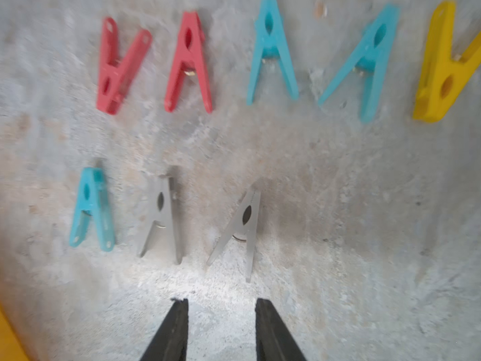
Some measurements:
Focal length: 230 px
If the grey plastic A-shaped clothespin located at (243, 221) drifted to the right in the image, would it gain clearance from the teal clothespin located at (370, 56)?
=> no
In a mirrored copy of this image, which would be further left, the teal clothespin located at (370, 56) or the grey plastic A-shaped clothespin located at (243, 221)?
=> the teal clothespin
